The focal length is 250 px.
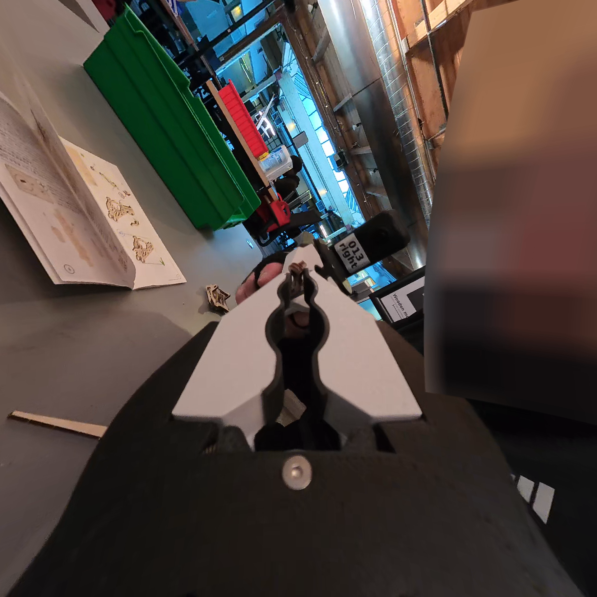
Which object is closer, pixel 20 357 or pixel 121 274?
pixel 20 357

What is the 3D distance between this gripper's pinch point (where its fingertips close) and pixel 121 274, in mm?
163

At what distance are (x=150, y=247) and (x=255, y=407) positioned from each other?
0.285m

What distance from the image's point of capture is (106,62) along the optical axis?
355mm

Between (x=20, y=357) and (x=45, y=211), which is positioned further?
(x=45, y=211)

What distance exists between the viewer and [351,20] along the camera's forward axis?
3.240 m

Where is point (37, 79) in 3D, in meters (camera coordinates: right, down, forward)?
(-0.269, -0.225, 0.258)

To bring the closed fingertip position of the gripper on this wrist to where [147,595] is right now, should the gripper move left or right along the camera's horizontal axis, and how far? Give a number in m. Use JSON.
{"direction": "left", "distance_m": 0.022}

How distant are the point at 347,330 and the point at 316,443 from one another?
0.230 metres

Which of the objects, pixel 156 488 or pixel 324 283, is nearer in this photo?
pixel 156 488

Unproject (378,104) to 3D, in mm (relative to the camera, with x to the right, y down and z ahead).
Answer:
(1177, -2845, 3682)

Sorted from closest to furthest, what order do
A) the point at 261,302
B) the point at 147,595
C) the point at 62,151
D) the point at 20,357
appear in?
1. the point at 147,595
2. the point at 261,302
3. the point at 20,357
4. the point at 62,151

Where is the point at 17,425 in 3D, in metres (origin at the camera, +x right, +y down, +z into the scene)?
(-0.136, 0.062, 0.121)

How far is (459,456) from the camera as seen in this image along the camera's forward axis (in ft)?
0.181

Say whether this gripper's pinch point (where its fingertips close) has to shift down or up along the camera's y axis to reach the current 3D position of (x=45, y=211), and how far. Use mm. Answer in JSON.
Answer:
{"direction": "up", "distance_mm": 41}

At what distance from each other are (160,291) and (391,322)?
0.610m

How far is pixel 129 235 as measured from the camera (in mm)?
262

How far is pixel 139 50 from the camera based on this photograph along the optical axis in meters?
0.347

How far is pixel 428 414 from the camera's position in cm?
6.3

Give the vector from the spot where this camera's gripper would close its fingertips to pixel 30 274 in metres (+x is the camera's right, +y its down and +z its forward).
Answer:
(-0.172, 0.000, 0.009)

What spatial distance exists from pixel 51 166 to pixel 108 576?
274 mm

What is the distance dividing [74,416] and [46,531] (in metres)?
0.051

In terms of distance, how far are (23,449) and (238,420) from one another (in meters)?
0.133

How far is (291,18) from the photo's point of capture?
499.5 centimetres

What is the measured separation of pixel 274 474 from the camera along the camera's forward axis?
0.049 meters

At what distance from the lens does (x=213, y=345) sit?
84 millimetres

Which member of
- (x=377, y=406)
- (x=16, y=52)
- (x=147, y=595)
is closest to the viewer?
(x=147, y=595)
